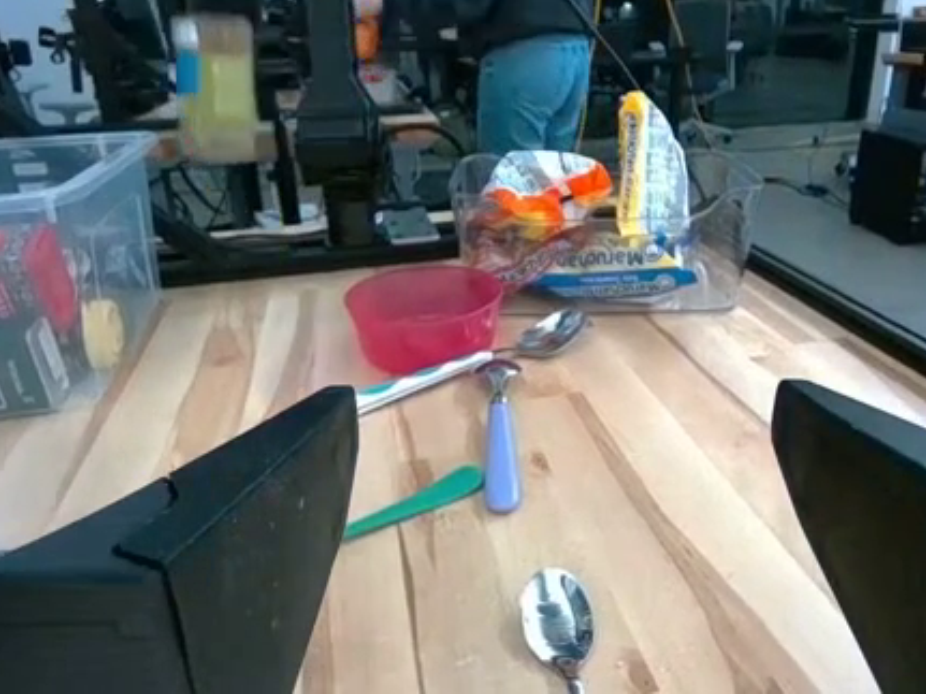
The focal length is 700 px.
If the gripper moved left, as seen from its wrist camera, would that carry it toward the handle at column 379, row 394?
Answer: Yes.
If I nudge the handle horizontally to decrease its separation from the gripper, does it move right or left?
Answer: Right.
